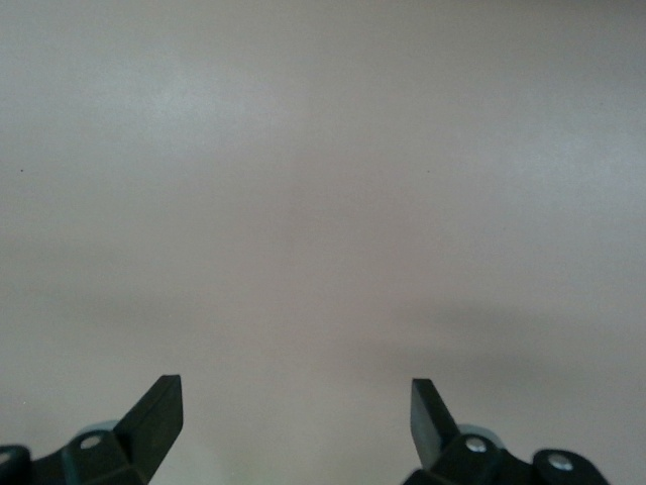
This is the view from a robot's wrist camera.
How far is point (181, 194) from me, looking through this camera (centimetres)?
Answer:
~53.6 centimetres.
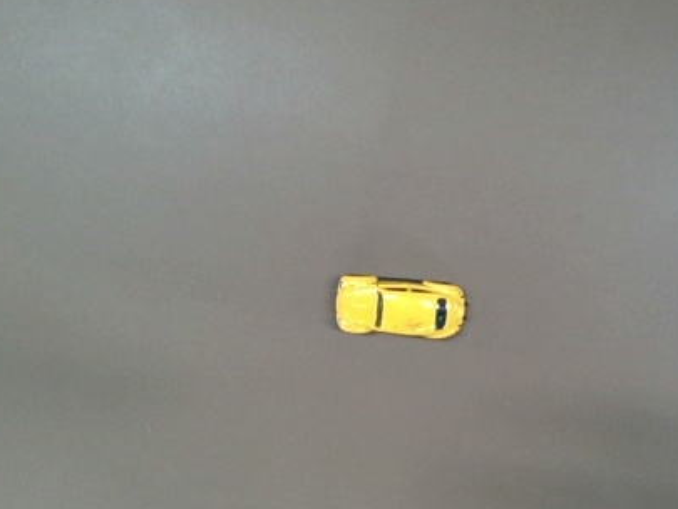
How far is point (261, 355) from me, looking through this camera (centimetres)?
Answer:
~56.7 centimetres.
